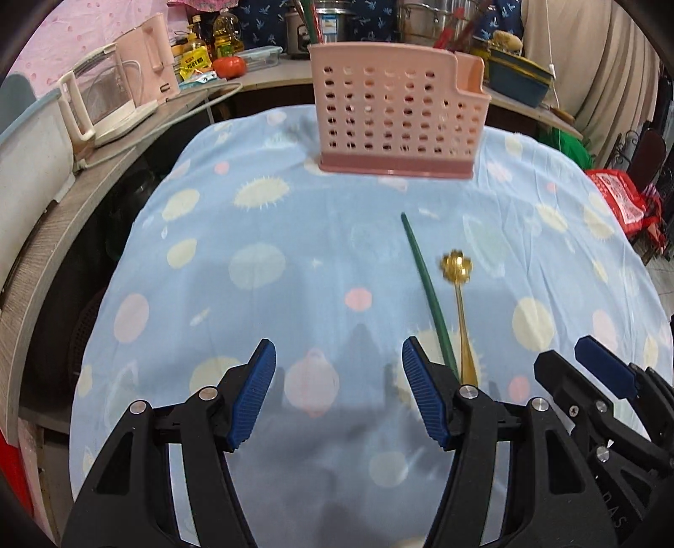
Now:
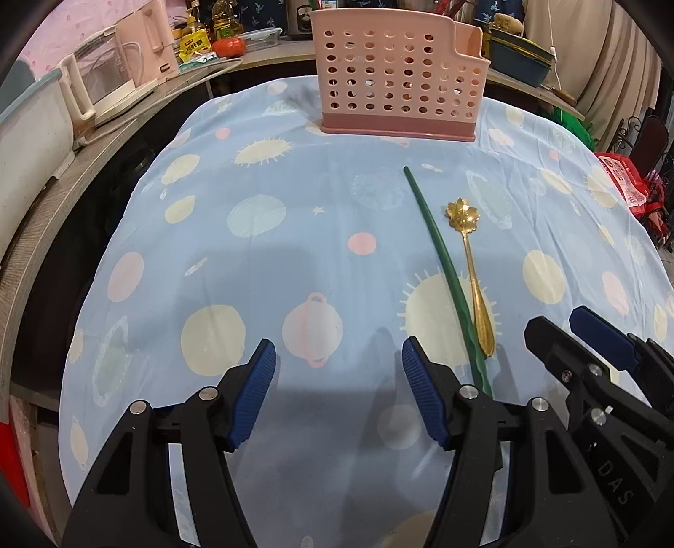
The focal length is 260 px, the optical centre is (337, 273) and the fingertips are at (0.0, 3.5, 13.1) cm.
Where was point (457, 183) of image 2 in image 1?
[453, 230]
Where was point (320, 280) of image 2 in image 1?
[318, 335]
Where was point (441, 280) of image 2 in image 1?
[432, 335]
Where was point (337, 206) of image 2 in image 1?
[335, 259]
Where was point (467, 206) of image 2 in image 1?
[462, 258]
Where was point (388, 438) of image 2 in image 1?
[381, 477]
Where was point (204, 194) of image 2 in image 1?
[205, 237]
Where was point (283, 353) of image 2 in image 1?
[285, 403]
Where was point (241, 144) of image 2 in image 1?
[240, 182]
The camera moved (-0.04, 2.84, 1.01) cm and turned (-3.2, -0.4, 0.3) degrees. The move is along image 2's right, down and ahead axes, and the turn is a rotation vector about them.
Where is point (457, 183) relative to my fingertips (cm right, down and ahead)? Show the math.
In image 1: (453, 230)
Lens distortion: too large to triangulate
Depth by eye ~ 20.6 cm
Right of the camera ~ 10.8 cm
Down from the camera ~ -8.1 cm
From the fingertips = (right, down, depth) - fingertips = (10.8, -8.1, 20.6) - (0.0, 3.5, 13.1) = (10.8, -11.6, 7.5) cm
Is that point where the fingertips would close? no
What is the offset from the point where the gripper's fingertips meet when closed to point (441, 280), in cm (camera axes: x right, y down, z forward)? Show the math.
In image 1: (432, 335)
Lens distortion: too large to triangulate
Depth by eye ~ 15.8 cm
Right of the camera ~ 6.7 cm
Down from the camera ~ 0.5 cm
From the fingertips = (right, down, depth) - fingertips = (6.7, 0.5, 15.8) - (0.0, 3.5, 13.1) = (6.7, -3.0, 2.7) cm
Is that point where the fingertips would close? no
